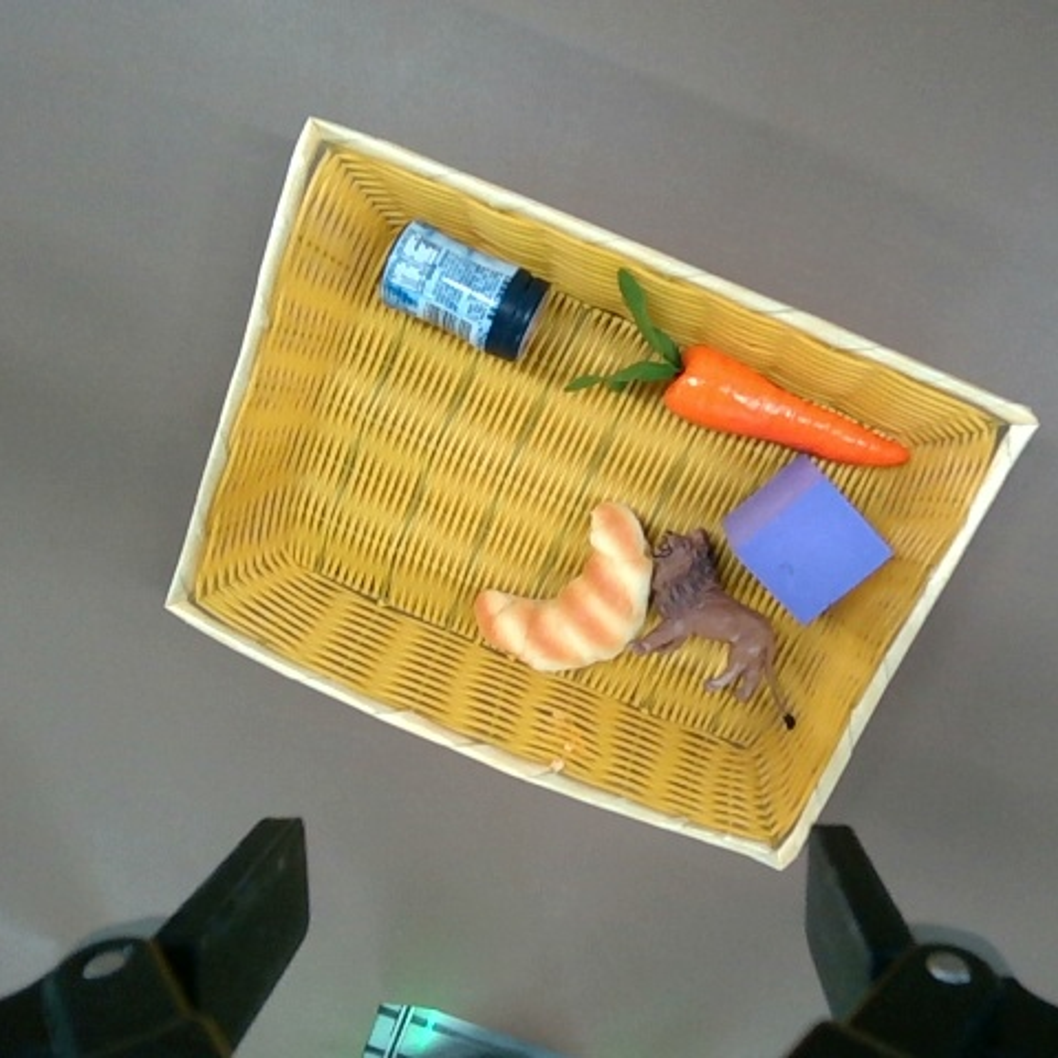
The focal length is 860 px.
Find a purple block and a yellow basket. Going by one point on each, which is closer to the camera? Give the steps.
Purple block: at (801, 538), depth ≈ 44.3 cm
Yellow basket: at (400, 472), depth ≈ 51.0 cm
Depths: 44.3 < 51.0
Closer to the camera: purple block
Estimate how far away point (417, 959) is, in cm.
60.6
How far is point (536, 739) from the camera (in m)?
0.494
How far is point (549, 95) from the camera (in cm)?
45.7
